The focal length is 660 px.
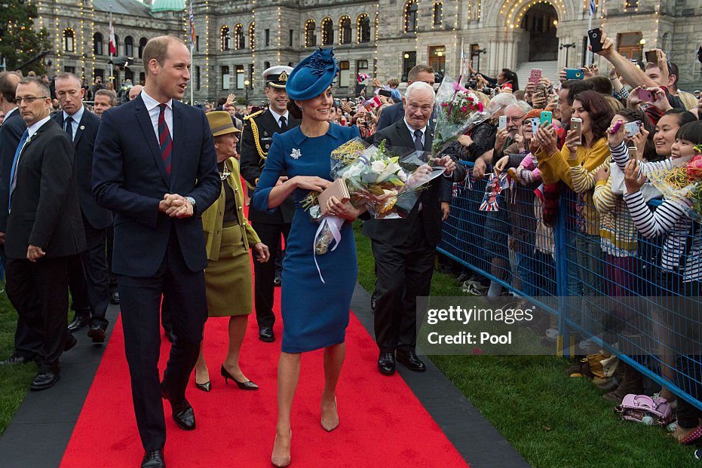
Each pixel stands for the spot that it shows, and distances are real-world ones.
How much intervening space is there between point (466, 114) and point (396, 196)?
141cm

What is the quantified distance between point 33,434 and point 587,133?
4.54 m

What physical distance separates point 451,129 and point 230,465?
286 cm

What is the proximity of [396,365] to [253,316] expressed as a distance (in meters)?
2.02

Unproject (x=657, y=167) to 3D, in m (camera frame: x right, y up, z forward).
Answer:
(2.08, 0.45, 4.51)

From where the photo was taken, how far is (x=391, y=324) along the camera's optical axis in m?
5.41

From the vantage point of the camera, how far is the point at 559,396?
492cm

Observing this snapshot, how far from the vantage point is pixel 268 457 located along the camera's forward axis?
3.95m

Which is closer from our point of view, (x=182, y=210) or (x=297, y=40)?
(x=182, y=210)

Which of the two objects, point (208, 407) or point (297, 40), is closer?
point (208, 407)

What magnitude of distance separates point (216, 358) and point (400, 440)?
213 cm

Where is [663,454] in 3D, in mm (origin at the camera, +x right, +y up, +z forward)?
(1907, -1345, 4038)

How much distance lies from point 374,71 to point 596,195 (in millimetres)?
53244

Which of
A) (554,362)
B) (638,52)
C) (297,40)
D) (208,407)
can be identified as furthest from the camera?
(297,40)

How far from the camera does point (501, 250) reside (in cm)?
646

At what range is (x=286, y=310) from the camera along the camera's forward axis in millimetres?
4025

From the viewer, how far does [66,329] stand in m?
5.17

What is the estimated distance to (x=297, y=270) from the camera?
13.2 ft

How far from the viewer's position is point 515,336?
624 centimetres

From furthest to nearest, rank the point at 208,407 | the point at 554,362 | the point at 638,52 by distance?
the point at 638,52 > the point at 554,362 > the point at 208,407

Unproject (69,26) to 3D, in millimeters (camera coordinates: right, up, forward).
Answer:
(-28941, 21411, 67445)

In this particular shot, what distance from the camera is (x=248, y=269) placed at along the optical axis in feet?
16.4

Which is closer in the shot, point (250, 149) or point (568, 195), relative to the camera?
point (568, 195)
